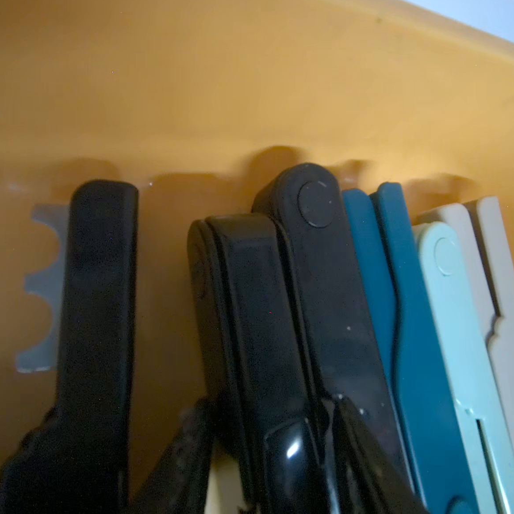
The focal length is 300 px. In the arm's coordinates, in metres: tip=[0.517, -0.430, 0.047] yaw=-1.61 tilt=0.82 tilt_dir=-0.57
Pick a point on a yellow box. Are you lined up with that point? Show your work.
Yellow box: pixel (23, 90)
Where the gripper would land if lowered vertically: (273, 411)
Error right in the picture ~ -0.070 m
Error up in the picture ~ 0.073 m
Picture right, in the arm's axes = (cos(yaw), sin(yaw)) = (cos(-1.61), sin(-1.61)) = (-0.039, -0.999)
Picture up, in the arm's axes = (-sin(yaw), cos(yaw)) = (0.999, -0.039)
Move = error right * picture right + error up * picture up = -0.070 * (-0.039, -0.999) + 0.073 * (0.999, -0.039) = (0.076, 0.067) m
Target = tip + move = (0.517, -0.430) + (0.076, 0.067) = (0.593, -0.363) m
Distance to move = sqrt(0.076**2 + 0.067**2) = 0.101 m
Lined up (within 0.02 m)? 0.101 >= 0.02, so no
